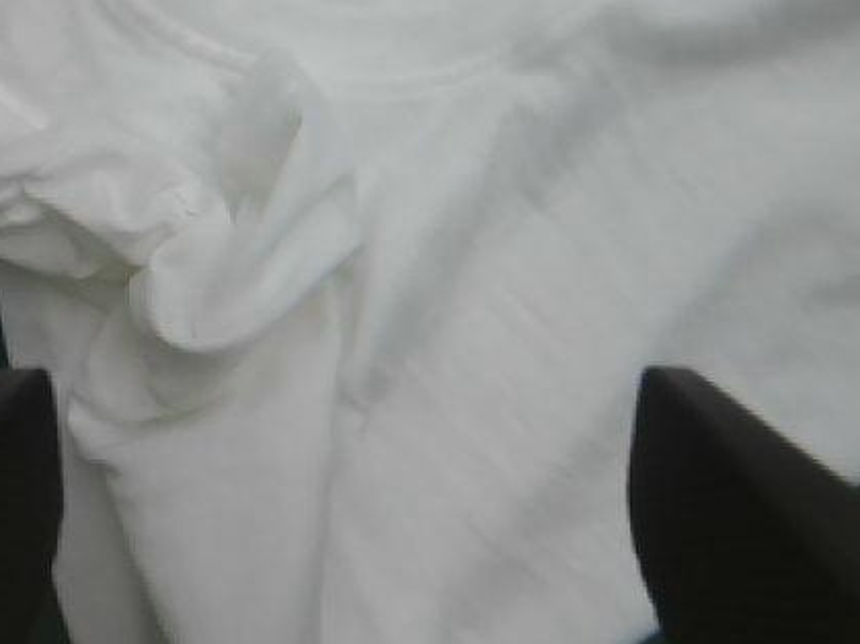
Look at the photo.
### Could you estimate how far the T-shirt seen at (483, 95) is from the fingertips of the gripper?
~16.1 centimeters

